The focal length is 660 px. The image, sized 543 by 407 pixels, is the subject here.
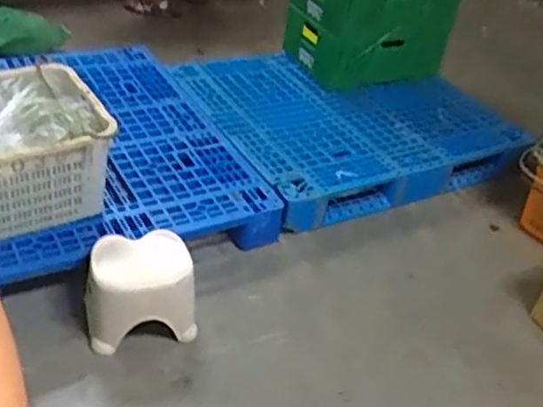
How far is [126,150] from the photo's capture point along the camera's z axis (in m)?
2.307

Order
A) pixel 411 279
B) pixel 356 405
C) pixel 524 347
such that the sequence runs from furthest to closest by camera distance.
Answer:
1. pixel 411 279
2. pixel 524 347
3. pixel 356 405

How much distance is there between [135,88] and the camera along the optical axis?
2.626m

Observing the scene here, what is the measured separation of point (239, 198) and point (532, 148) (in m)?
0.957

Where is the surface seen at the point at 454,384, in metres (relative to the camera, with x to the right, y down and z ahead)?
(0.487, 0.481, 1.755)

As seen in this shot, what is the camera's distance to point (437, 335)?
190.3 centimetres

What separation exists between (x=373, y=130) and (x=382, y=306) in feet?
2.570

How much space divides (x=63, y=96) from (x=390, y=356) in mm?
1196

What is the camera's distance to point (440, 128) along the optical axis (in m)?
2.522

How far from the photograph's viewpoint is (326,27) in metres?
2.777

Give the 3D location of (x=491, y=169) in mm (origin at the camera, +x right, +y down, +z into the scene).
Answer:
(795, -122, 2385)

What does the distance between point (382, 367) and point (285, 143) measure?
38.67 inches

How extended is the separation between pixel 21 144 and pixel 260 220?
0.756m

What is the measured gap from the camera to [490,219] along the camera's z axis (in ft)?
7.574

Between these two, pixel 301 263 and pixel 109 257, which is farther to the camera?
pixel 301 263

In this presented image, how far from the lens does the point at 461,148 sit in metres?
2.451

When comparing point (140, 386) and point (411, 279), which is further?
point (411, 279)

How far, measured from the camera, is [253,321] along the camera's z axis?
1.901 metres

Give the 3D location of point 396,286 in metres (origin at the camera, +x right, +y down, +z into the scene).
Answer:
(0.396, 0.262, 2.085)

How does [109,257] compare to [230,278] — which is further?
[230,278]

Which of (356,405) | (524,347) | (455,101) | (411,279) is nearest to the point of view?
(356,405)

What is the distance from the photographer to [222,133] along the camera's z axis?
2466 mm

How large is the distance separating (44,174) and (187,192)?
1.733 feet
